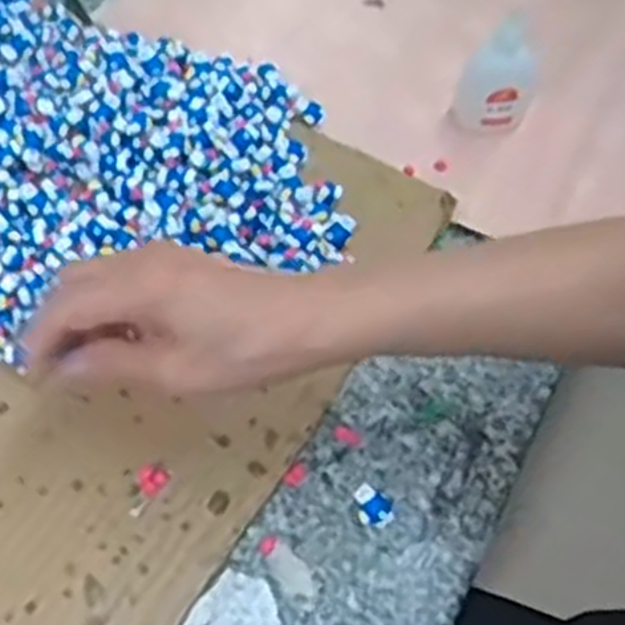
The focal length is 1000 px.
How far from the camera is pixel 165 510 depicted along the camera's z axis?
1.595 ft

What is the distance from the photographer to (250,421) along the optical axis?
51.2 centimetres

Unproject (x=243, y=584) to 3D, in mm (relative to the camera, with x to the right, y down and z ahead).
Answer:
(-32, 124, 473)

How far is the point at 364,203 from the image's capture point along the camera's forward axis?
1.894 feet

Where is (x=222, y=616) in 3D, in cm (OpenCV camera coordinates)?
(-4.1, 13.6, 46.4)

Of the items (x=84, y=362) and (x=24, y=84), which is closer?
(x=84, y=362)

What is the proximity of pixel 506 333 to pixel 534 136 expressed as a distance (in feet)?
0.78

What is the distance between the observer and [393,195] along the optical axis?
586 millimetres

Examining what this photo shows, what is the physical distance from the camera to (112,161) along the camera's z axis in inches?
22.11

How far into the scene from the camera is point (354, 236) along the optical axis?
1.844 ft

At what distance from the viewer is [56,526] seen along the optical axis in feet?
1.57

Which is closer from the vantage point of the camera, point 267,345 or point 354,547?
point 267,345

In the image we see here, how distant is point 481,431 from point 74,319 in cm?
22.0

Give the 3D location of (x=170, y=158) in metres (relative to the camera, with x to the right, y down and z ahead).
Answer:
(-0.081, -0.088, 0.562)

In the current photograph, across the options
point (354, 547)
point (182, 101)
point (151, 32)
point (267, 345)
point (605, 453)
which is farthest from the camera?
point (605, 453)

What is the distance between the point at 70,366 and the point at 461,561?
0.21 meters

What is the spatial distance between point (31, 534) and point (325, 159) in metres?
0.27

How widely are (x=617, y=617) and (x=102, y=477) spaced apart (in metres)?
0.32

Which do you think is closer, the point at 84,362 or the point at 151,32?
the point at 84,362

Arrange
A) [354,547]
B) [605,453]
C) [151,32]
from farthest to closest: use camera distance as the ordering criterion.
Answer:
[605,453] → [151,32] → [354,547]

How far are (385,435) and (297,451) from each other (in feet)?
0.15

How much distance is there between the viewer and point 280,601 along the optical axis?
0.47 meters

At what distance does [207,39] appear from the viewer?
68.9 cm
